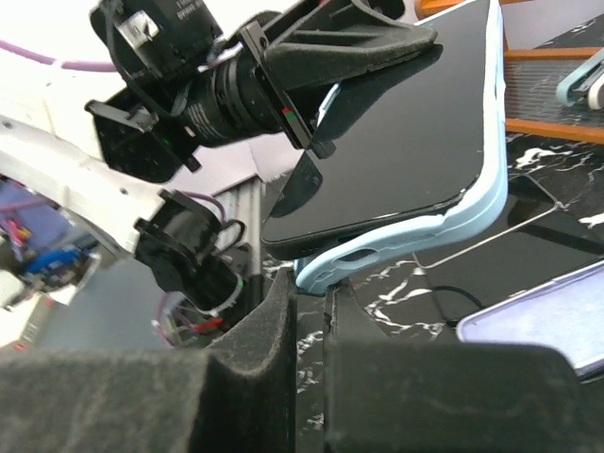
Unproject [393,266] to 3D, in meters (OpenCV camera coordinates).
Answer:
(0.098, 0.043, 0.430)

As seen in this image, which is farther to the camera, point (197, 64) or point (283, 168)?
point (283, 168)

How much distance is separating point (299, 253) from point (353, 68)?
0.105m

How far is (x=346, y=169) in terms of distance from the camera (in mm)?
127

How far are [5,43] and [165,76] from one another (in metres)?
0.179

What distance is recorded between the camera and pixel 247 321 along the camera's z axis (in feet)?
0.314

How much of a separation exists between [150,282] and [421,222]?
0.635m

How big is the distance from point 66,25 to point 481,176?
0.669 meters

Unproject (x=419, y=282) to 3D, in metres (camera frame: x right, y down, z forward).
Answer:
(0.117, 0.056, 0.397)

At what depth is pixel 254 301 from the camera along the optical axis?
0.502m

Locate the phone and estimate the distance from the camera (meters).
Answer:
[400, 142], 0.120 meters

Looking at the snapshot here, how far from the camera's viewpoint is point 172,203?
0.449 metres

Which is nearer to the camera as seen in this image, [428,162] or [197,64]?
[428,162]

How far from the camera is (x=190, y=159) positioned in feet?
1.073

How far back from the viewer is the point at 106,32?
27.2cm

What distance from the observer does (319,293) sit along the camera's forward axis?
0.123m

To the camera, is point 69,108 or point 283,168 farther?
point 283,168

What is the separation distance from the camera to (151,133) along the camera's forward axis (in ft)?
0.999
